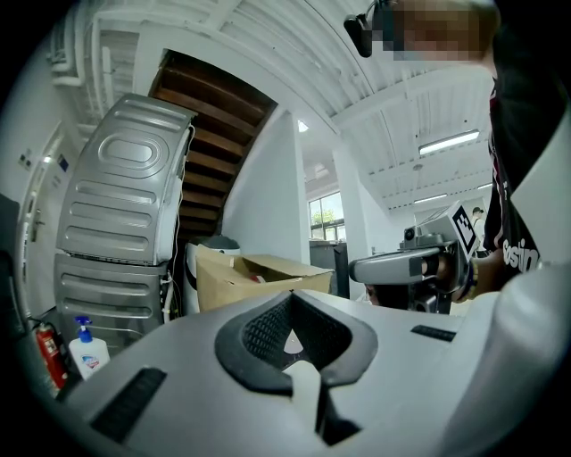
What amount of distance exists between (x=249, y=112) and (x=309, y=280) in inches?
66.46

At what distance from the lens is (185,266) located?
1117 mm

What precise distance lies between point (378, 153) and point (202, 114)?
2.78 m

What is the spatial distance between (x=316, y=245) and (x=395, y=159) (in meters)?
2.67

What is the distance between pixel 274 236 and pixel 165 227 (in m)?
0.80

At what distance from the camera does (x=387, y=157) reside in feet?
7.00

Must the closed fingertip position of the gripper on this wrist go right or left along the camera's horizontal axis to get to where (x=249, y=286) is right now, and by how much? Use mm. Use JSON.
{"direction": "left", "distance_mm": 123}

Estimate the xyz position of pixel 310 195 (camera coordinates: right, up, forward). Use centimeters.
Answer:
(81.0, 109.3, 453.8)

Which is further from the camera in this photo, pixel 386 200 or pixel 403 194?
pixel 386 200

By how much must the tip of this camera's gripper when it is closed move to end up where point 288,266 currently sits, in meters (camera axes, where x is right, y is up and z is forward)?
(0.004, -0.169, 0.623)

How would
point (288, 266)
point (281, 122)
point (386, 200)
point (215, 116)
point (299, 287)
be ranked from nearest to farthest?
1. point (299, 287)
2. point (288, 266)
3. point (215, 116)
4. point (281, 122)
5. point (386, 200)

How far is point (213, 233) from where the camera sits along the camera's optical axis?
2.15 m

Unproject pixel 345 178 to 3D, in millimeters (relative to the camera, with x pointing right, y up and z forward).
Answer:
(771, 634, 1619)

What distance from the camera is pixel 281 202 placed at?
3.724ft

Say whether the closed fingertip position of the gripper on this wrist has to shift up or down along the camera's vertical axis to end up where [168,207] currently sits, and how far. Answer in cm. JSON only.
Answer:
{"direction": "up", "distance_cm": 14.6}

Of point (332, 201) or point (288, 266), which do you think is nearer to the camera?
point (288, 266)

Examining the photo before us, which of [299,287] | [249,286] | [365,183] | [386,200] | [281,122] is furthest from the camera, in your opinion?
[386,200]

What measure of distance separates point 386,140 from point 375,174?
1.15 m

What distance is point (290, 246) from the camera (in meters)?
1.00

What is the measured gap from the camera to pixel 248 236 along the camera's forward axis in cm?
150.0

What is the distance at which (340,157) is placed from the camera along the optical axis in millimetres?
1689

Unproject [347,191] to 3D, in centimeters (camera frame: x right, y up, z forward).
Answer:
(76.9, 44.5, 158.7)

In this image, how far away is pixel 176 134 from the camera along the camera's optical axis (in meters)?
0.48

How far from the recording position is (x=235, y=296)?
1.208 ft

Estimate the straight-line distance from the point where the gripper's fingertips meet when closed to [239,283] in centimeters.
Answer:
33.6

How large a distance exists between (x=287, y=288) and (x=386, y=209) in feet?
21.30

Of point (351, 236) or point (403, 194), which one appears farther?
point (403, 194)
